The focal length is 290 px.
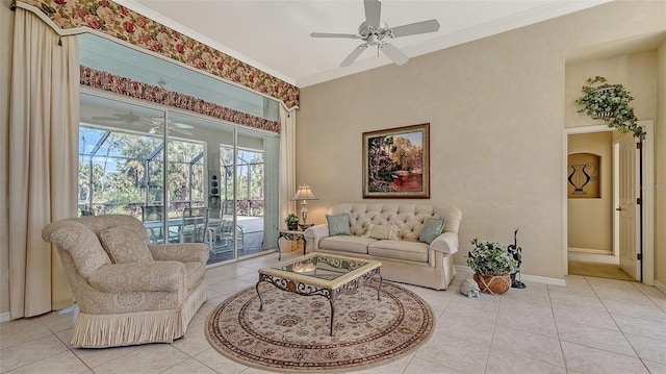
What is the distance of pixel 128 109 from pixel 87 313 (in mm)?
2562

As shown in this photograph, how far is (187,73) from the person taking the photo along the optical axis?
4.23 metres

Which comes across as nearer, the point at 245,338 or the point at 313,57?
the point at 245,338

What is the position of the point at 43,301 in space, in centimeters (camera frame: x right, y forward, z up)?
(-282, 279, -111)

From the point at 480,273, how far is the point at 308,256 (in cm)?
202

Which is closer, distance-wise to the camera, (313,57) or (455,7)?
(455,7)

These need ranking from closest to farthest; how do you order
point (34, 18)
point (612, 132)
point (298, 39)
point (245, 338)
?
point (245, 338) < point (34, 18) < point (298, 39) < point (612, 132)

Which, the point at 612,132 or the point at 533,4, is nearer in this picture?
the point at 533,4

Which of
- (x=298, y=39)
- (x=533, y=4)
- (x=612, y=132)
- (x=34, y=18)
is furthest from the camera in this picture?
(x=612, y=132)

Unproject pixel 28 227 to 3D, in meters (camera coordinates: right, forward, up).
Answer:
(-2.90, 2.73, -0.39)

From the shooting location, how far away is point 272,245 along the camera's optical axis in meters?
5.69

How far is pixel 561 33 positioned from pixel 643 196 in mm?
2315

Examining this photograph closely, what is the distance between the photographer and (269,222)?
5602 millimetres

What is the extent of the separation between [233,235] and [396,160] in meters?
3.04

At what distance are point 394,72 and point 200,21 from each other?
2969 mm

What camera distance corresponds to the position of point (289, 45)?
14.6ft

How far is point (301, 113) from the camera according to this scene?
5.97m

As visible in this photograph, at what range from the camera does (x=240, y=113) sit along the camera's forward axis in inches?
196

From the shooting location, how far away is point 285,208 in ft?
18.6

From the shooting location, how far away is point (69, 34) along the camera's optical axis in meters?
2.98

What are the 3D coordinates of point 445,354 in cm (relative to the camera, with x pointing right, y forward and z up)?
(82, 209, -122)

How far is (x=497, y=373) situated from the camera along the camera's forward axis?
1860 mm

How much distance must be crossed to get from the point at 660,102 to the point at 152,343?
5847 mm
